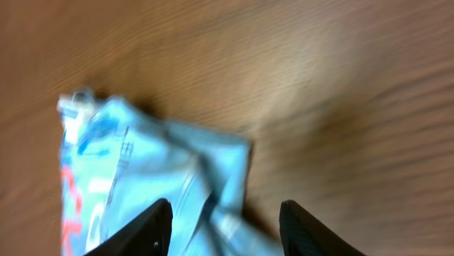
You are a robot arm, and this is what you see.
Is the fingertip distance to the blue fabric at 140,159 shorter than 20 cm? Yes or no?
Yes

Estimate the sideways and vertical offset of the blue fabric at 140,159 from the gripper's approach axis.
6.8 cm to the left, 2.9 cm down

